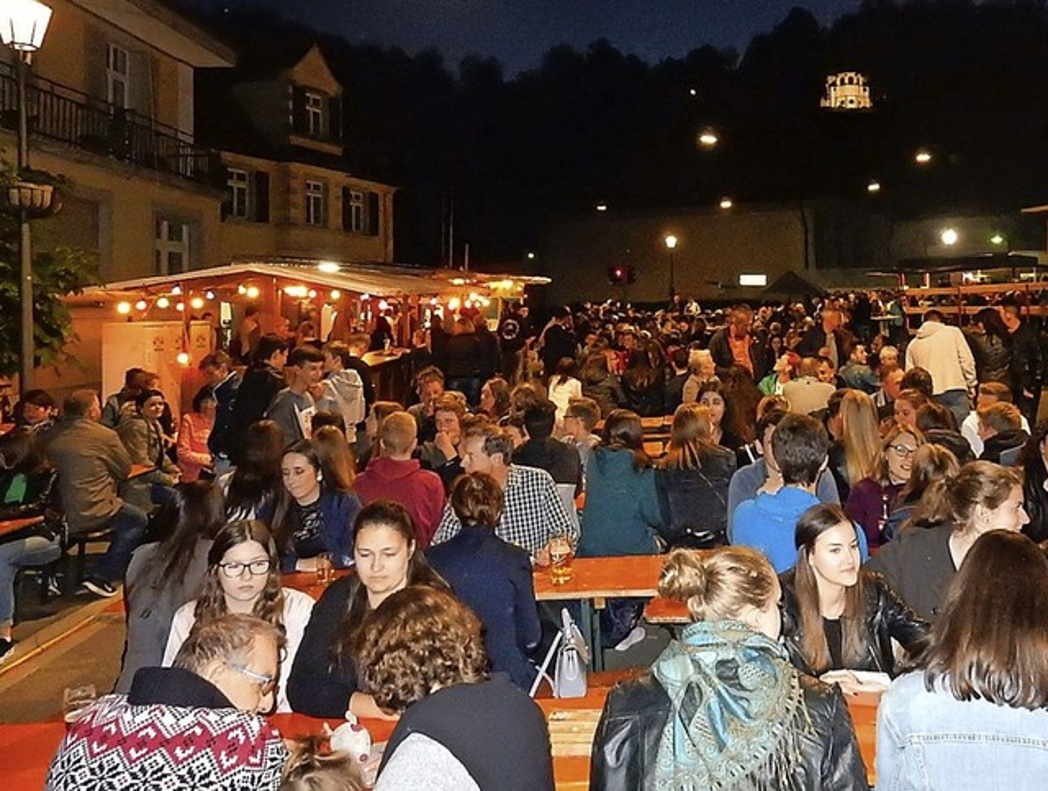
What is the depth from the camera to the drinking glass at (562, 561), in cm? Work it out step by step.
Edges: (560, 537), (561, 585)
True size parallel to the image plane ≈ 27.0 cm
Size in the image = √((561 - 560)² + (585 - 537)²) = 48 px
Focal length ≈ 1170 px
Distance = focal length · true size / size in the image = 1170 · 27.0 / 48 = 658.1 cm
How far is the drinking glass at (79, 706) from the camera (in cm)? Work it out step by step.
Edges: (72, 687), (72, 723)
True size parallel to the image plane ≈ 12.3 cm
Size in the image = 723 - 687 = 36 px
Distance = focal length · true size / size in the image = 1170 · 12.3 / 36 = 399.8 cm
